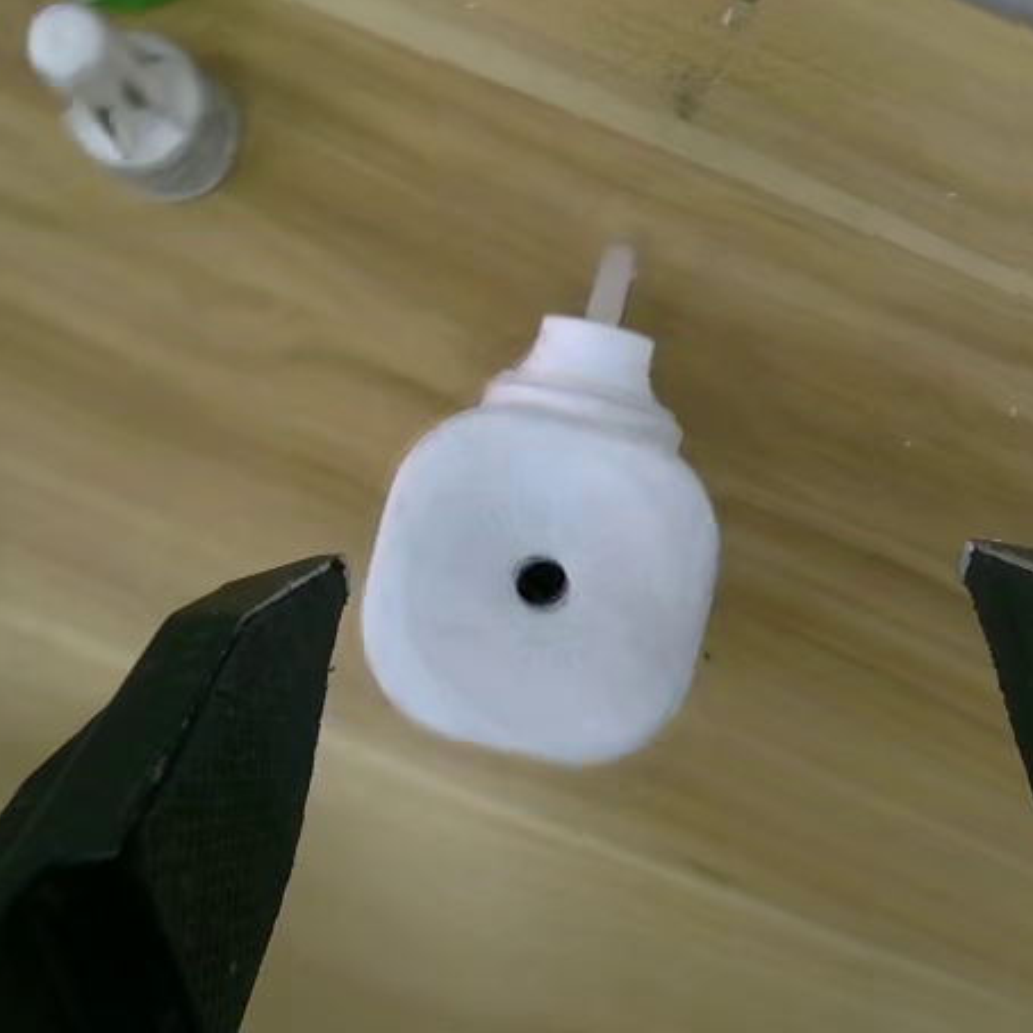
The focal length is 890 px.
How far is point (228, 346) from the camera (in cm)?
17.7
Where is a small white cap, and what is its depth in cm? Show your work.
Position in the image: (69, 42)
Endpoints: (38, 72), (96, 14)
Size in the image = sqrt((96 - 38)**2 + (72 - 14)**2) = 82 px
True size ~ 1.3 cm
Depth = focal length * true size / size in the image = 890 * 1.3 / 82 = 14.1 cm
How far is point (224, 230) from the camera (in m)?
0.176
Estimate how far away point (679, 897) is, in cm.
18.4
